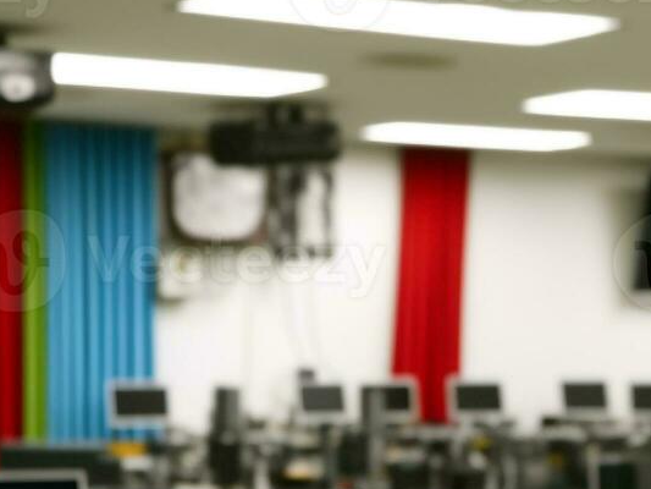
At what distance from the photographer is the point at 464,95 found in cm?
1224

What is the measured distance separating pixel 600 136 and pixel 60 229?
154 inches

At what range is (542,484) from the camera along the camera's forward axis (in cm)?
1375

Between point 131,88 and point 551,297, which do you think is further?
point 551,297

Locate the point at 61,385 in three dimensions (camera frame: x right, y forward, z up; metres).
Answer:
(-1.86, 14.86, -1.01)

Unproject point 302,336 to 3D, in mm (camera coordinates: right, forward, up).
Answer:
(-175, 15960, -714)

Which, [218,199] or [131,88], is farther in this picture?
[218,199]

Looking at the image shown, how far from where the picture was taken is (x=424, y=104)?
1276 centimetres

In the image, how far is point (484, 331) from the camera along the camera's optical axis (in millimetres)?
16672

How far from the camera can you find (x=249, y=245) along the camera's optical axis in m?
15.6

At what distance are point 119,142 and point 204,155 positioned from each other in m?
0.68

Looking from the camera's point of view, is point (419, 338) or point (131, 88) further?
point (419, 338)

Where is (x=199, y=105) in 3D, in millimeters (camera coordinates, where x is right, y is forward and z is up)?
(-799, 13402, 890)

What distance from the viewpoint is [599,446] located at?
47.7 ft

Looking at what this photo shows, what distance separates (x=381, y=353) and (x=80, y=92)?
4.41 m

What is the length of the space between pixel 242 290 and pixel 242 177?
91 centimetres

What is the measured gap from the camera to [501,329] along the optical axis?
54.8ft

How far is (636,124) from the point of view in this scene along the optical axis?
1378 cm

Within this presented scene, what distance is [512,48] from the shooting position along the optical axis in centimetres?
1005

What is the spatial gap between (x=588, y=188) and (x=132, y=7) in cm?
863

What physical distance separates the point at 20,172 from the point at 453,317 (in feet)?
12.2
